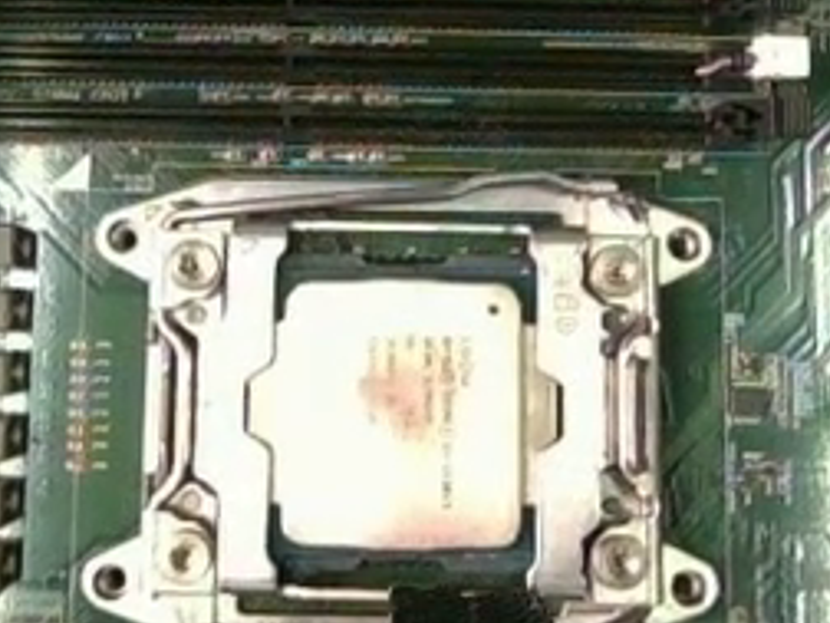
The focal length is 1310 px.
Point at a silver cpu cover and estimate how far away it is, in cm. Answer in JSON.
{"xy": [459, 420], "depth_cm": 20.8}
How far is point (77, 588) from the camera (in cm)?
21.0
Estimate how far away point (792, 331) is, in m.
0.218
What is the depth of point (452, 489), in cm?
20.6
